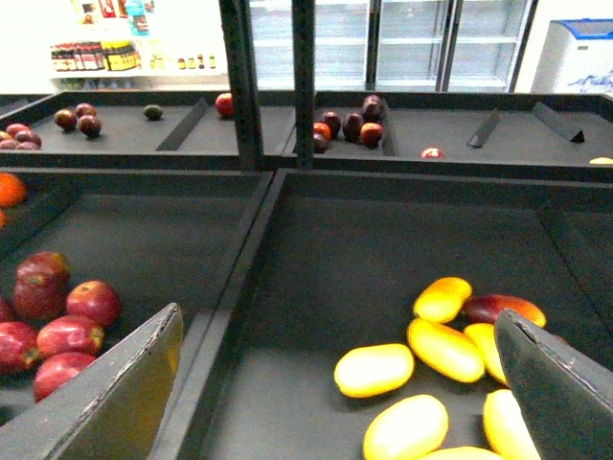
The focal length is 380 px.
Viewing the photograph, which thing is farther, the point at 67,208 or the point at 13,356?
the point at 67,208

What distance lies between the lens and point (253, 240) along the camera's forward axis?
2.306 feet

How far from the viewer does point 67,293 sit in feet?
2.239

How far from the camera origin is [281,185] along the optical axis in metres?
0.888

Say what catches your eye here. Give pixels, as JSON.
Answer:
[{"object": "avocado", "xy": [153, 112]}]

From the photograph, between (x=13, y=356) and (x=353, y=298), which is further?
(x=353, y=298)

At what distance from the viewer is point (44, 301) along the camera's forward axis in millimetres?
630

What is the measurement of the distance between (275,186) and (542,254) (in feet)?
1.921

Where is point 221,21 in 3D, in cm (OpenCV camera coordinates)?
(-17.1, -42.9, 76.1)

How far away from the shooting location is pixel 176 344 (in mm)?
94

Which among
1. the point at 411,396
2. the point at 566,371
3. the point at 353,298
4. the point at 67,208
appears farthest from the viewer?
the point at 67,208

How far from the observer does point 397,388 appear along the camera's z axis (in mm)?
517

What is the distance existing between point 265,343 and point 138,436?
53.2cm

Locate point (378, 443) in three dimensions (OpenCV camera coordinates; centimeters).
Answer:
(7.9, 22.8, 41.4)

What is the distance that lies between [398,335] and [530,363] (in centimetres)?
54.1

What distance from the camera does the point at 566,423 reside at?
0.076 m

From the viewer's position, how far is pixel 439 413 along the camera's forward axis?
0.435 m
